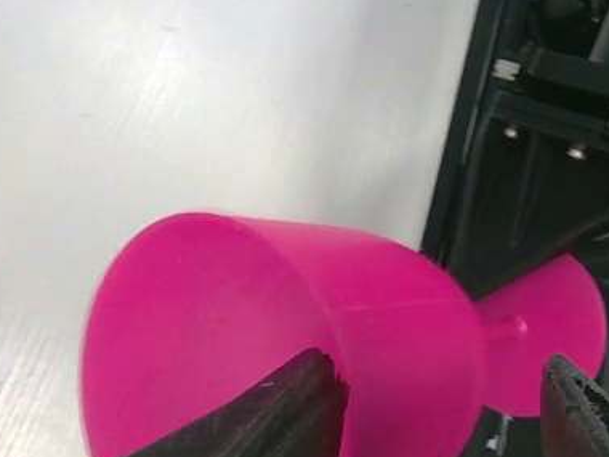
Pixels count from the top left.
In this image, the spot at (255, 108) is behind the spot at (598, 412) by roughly 35.1 centimetres.
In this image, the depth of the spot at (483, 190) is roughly 27.4 centimetres.
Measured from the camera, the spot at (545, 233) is 25.3 centimetres away.
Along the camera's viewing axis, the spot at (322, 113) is 45.6 centimetres out.
